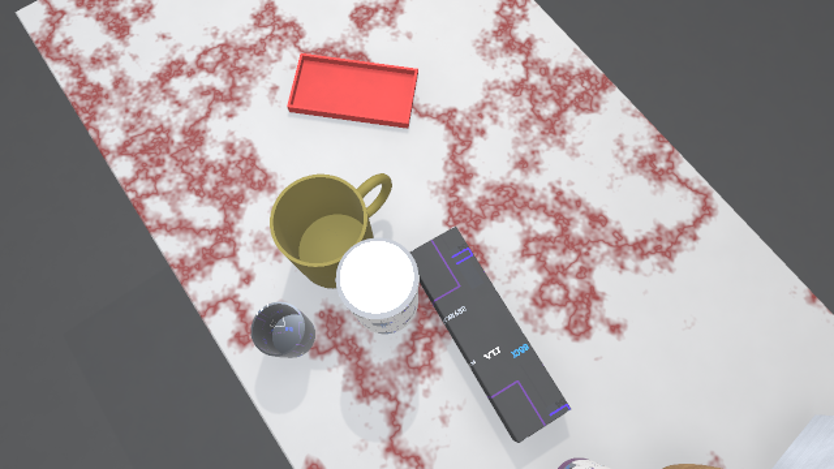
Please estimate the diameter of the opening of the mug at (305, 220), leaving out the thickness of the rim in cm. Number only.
8

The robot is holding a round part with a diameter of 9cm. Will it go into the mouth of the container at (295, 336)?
No.

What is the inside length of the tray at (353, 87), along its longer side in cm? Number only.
13

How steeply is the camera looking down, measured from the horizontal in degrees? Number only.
74

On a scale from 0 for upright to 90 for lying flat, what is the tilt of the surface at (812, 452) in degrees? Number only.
0

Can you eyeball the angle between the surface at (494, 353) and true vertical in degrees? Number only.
90

